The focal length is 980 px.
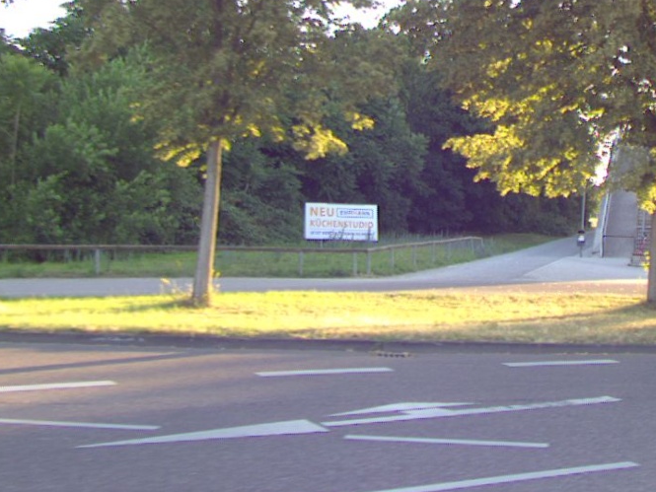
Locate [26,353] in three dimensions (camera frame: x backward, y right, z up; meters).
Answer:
(-11.07, -3.33, -1.14)

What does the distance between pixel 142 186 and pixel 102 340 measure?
1911 cm

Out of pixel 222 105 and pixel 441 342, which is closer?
pixel 441 342

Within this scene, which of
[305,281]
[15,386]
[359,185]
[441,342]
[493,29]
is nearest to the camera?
[15,386]

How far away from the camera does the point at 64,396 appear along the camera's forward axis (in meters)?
8.39

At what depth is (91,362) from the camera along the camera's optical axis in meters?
10.5

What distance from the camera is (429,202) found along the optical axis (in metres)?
66.3

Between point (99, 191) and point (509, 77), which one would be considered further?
point (99, 191)

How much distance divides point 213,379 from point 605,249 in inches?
1356

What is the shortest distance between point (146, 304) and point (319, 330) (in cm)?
445

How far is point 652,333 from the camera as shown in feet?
42.9

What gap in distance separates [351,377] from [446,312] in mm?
7355

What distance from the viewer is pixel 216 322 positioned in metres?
12.9

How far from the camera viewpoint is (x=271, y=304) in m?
16.8

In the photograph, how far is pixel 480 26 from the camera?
18113 millimetres

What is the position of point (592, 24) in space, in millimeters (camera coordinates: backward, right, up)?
(-15740, 4343, 3490)

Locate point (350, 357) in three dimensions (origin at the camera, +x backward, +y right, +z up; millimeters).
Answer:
(-11173, 276, -1221)

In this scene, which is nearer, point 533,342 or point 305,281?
point 533,342

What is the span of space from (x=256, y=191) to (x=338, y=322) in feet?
105

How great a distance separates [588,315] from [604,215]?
3029 centimetres

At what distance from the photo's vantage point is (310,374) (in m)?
9.78

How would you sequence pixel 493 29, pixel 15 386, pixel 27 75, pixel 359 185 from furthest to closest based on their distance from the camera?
pixel 359 185 → pixel 27 75 → pixel 493 29 → pixel 15 386

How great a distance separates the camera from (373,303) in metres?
18.0
